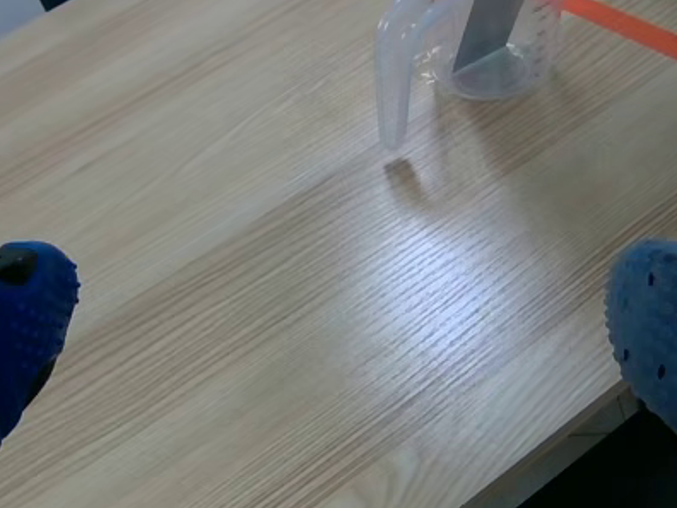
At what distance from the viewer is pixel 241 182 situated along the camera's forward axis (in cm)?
42.4

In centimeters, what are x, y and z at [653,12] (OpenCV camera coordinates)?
(20.4, -15.7, 44.7)

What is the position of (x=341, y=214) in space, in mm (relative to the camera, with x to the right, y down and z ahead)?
(1, -23, 391)

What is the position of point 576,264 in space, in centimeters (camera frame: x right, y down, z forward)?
(11.7, 0.5, 34.0)

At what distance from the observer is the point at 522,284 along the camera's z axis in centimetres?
33.8

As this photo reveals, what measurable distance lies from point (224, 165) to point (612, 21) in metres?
0.271

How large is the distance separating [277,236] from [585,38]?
0.241m

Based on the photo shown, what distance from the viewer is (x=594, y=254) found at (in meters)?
0.342

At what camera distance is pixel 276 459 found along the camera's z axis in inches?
12.03

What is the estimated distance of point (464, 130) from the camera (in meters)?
0.414

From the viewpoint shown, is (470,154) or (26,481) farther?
(470,154)

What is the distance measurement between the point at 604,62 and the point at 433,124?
11.3 centimetres

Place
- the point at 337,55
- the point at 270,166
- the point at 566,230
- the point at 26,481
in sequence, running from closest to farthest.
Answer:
the point at 26,481
the point at 566,230
the point at 270,166
the point at 337,55

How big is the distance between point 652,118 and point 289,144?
0.214 m

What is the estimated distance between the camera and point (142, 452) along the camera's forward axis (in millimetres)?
319

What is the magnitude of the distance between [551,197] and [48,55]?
1.463ft

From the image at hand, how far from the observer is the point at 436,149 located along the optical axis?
1.338 ft

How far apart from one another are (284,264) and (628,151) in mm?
199

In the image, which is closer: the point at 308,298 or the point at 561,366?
the point at 561,366

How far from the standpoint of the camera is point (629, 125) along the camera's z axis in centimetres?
39.1

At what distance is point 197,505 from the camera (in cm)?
29.8

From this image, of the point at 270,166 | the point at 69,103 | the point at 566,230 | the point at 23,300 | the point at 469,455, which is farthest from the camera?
the point at 69,103

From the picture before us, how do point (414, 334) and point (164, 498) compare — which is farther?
point (414, 334)
